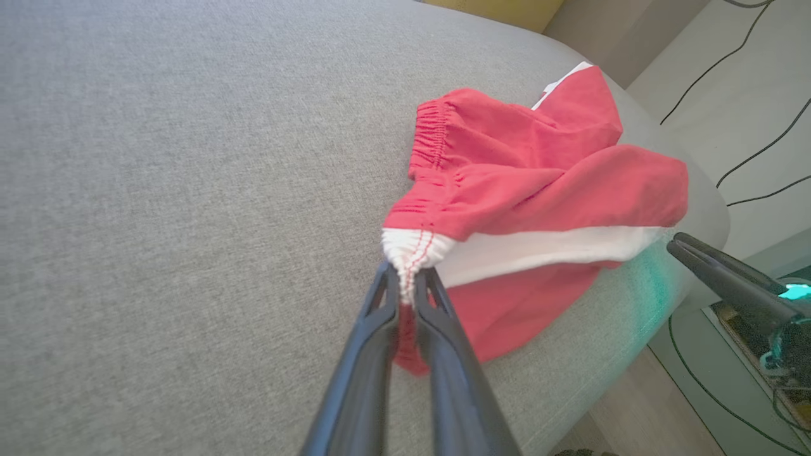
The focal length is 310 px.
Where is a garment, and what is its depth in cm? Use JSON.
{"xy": [536, 203], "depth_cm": 15.3}
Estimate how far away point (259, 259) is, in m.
0.138
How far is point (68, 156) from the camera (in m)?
0.127
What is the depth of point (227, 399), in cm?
11.2
